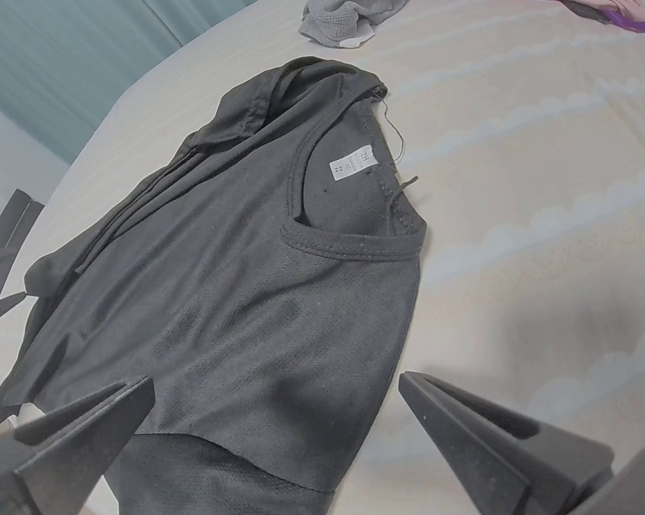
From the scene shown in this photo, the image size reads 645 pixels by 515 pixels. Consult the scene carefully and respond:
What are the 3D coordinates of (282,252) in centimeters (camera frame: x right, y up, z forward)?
(-2.4, 0.3, 16.1)

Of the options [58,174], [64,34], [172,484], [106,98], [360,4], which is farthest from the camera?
[58,174]

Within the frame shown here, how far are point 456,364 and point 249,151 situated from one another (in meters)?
0.220

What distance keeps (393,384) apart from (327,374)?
30 millimetres

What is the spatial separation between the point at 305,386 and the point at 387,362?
0.129 ft

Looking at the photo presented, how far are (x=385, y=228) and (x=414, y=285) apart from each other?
3.4 cm

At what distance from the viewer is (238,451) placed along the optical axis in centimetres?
11.2

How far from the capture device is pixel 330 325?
0.444 feet

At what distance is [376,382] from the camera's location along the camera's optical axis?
116 mm

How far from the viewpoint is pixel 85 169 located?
1.763 ft

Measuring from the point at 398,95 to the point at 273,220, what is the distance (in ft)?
0.471

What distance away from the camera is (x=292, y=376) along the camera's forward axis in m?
0.125

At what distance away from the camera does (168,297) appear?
0.181 metres

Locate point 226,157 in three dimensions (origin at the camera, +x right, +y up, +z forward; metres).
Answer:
(-0.087, 0.093, 0.229)

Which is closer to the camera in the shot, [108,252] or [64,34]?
[108,252]

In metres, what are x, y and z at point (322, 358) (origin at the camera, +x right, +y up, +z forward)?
(0.001, -0.049, 0.128)

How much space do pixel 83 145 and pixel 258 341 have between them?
98.58 inches

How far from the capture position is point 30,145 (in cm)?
128.4

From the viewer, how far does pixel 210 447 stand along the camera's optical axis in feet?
0.380

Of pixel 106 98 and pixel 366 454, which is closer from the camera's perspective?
pixel 366 454

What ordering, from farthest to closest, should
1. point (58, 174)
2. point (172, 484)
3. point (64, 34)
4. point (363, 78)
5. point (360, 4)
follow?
1. point (58, 174)
2. point (64, 34)
3. point (360, 4)
4. point (363, 78)
5. point (172, 484)

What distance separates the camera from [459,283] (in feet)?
0.411

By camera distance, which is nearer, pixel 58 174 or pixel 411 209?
pixel 411 209
